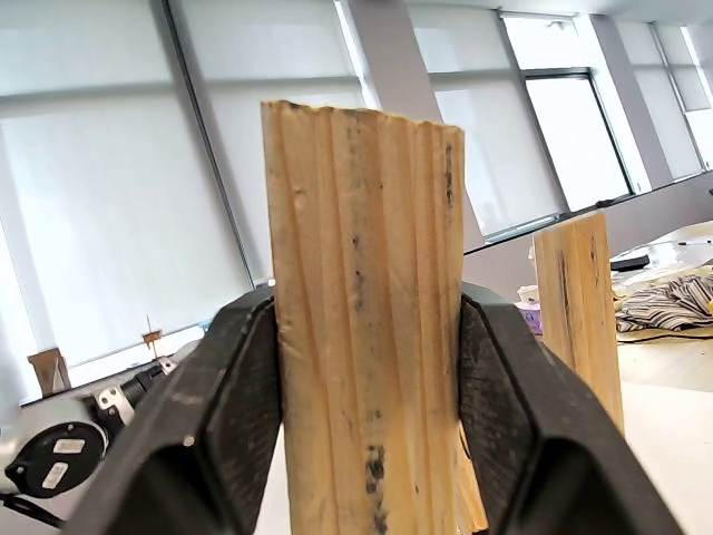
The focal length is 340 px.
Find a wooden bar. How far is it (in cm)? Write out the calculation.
Location: (364, 183)
Edges: (277, 318), (458, 318)
Apparent size = 458 - 277 = 181 px
Real size ≈ 4.1 cm
Distance = focal length * real size / apparent size = 340 * 4.1 / 181 = 7.7 cm
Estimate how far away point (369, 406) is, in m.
0.077
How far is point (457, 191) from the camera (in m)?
0.080
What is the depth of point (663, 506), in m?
0.043
